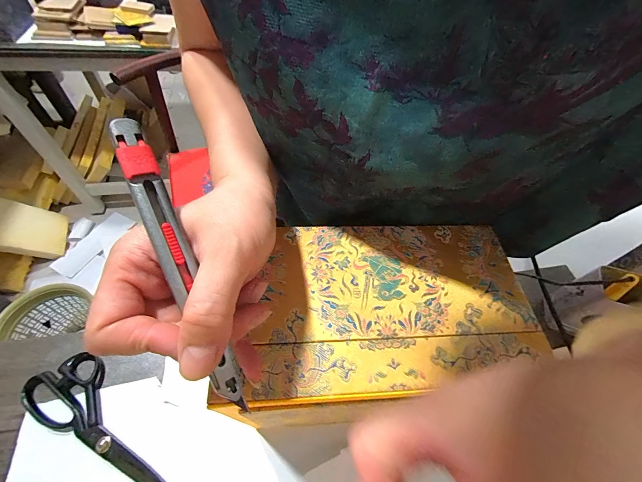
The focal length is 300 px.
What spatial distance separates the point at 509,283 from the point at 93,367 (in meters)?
0.500

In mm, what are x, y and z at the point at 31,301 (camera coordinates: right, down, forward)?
(-859, 180, 884)

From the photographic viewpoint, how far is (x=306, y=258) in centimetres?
22.7

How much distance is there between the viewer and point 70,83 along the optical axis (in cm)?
153.9

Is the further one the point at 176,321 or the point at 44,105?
the point at 44,105

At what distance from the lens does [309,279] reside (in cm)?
21.7

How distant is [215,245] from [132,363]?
37.4 centimetres

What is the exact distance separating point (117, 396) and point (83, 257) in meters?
1.134

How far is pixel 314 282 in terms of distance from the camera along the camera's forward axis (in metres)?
0.216

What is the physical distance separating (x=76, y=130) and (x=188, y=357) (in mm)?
1739

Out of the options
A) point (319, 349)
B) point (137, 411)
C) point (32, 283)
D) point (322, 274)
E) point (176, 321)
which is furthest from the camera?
point (32, 283)

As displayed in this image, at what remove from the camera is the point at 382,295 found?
0.707 feet

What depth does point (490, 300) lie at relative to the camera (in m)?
0.219

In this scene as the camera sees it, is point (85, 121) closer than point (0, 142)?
No

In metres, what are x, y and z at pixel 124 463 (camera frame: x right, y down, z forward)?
(-0.227, 0.258, 0.344)

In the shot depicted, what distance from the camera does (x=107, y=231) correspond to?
1351mm

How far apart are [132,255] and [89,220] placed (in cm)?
155.2

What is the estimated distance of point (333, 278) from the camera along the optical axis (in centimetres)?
21.9

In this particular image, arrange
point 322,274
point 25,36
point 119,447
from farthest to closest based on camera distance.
point 25,36 → point 119,447 → point 322,274

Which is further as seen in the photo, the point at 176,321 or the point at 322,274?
the point at 322,274

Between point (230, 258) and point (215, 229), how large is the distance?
19 millimetres

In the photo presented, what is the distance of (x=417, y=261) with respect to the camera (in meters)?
0.234

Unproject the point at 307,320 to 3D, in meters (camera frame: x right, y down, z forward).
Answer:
(-0.009, 0.054, 0.200)
